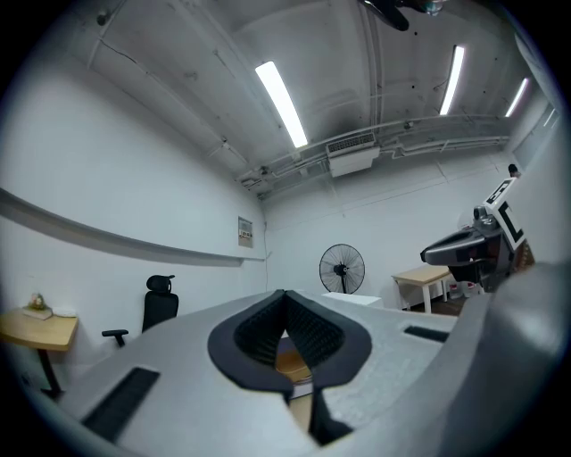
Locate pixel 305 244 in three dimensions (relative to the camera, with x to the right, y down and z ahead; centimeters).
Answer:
(44.4, 38.0, 282.9)

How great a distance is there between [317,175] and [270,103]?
190.8 centimetres

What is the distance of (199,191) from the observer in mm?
1747

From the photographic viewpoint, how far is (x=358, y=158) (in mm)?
2305

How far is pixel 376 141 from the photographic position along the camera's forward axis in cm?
215.5

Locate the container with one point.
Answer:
(293, 364)

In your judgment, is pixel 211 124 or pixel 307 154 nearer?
pixel 211 124

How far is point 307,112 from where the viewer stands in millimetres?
1817

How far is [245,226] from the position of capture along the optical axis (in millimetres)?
2676

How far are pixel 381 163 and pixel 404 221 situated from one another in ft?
4.853

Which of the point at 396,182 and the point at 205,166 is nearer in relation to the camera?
the point at 205,166

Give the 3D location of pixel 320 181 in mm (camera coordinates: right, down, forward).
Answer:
(865, -1078, 3084)

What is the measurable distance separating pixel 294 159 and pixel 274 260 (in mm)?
2232

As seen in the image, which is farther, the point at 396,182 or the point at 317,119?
the point at 396,182

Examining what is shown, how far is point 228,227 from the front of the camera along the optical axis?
220.3 cm

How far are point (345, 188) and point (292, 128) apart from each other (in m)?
1.827

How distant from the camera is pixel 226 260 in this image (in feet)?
6.923

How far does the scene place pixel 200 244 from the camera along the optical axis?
1.610 metres
